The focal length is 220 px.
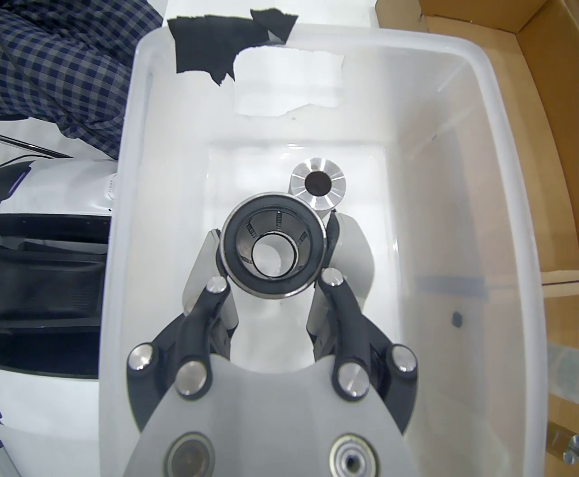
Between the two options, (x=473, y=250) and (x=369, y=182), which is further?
(x=369, y=182)

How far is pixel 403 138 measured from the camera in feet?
0.60

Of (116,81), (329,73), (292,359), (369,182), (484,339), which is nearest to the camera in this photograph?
(484,339)

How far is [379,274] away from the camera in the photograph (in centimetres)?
18.5

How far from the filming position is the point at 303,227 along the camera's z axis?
0.383 feet

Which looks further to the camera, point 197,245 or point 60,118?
point 60,118

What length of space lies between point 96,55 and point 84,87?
2.37 inches

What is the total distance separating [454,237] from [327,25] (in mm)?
144

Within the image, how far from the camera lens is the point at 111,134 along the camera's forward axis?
396mm

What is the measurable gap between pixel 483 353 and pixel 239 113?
222 millimetres

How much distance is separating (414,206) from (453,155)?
4.9 centimetres

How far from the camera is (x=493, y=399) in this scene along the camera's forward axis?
100 millimetres

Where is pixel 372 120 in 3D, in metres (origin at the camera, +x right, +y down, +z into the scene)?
(0.075, -0.091, 0.175)

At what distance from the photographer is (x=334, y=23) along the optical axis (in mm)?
234

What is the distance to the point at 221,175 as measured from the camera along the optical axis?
7.74 inches

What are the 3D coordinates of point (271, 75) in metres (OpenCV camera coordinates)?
(-0.007, -0.097, 0.132)

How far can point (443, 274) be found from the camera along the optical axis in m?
0.14
